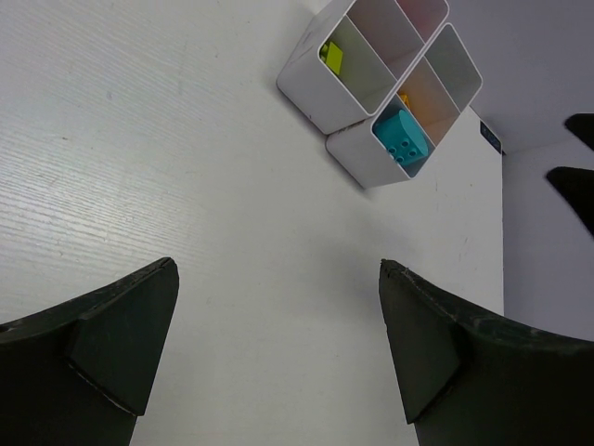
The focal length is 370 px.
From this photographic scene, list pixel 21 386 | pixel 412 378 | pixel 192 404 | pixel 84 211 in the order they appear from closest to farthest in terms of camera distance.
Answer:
pixel 21 386 < pixel 412 378 < pixel 84 211 < pixel 192 404

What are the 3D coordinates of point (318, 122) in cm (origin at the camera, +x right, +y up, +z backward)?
(3.4, 12.3, -43.1)

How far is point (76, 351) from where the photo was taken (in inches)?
3.17

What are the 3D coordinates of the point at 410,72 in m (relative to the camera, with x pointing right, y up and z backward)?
(0.133, 0.170, -0.399)

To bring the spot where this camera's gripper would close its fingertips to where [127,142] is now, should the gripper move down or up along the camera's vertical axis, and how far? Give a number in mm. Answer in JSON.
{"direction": "up", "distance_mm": 86}

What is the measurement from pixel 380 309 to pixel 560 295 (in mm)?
473

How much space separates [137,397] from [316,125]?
38.2 cm

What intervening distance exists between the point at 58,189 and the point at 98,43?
126 millimetres

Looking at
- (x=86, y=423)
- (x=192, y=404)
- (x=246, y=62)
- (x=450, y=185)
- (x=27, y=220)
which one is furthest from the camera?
(x=450, y=185)

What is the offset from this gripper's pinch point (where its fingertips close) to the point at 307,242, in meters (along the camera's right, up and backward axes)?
(0.025, -0.001, -0.261)

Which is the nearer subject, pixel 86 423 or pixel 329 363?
pixel 86 423

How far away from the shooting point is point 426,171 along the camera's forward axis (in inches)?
23.58

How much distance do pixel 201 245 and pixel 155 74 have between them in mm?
157

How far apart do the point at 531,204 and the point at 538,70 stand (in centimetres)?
30.1

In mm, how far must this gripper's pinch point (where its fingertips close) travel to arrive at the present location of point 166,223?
191

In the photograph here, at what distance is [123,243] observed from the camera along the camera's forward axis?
28.6 cm

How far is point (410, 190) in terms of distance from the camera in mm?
563

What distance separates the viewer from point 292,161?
1.352ft

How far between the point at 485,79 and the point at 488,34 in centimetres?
10.7

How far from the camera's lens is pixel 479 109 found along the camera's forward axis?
75.5cm

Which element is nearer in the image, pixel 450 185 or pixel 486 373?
pixel 486 373

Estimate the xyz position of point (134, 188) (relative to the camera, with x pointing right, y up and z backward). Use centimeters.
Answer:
(-12.8, 3.1, -29.7)

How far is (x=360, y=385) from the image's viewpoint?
1.432 feet

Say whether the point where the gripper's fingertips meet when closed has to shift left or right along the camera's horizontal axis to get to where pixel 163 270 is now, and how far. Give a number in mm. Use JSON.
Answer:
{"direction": "left", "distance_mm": 41}

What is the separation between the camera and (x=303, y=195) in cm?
41.5

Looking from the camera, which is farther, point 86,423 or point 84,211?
point 84,211

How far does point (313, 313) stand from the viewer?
15.88 inches
